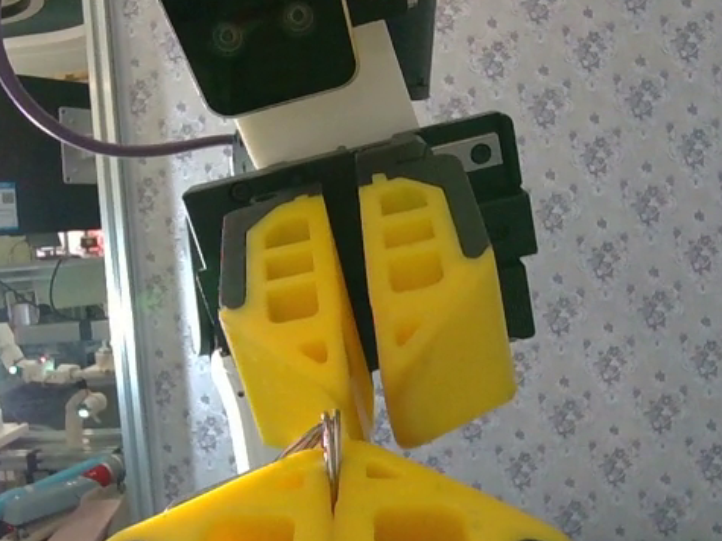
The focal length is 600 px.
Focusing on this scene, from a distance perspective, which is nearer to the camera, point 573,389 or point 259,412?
point 259,412

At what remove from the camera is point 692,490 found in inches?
30.18

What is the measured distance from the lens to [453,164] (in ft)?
0.489

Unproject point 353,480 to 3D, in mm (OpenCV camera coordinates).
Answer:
(-1, 28, 80)

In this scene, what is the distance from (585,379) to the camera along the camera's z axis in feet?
2.497

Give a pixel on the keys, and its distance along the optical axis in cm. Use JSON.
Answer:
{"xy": [330, 436], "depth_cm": 9.1}

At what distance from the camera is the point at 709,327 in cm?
75.2

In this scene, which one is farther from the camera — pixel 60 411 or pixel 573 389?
pixel 60 411

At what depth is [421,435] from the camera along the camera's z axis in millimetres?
110

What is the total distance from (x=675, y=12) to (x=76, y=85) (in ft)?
2.697

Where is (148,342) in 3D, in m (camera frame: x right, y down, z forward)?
(-0.286, 0.097, 0.783)

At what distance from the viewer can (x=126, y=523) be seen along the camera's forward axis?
2.790 ft

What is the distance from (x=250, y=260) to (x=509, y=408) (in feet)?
2.258

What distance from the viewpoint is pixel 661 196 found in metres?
0.744

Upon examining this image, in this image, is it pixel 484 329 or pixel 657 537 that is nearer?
pixel 484 329

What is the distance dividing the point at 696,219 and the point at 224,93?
2.427 ft

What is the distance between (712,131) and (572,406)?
0.377 m

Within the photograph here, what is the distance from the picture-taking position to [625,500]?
0.770 m
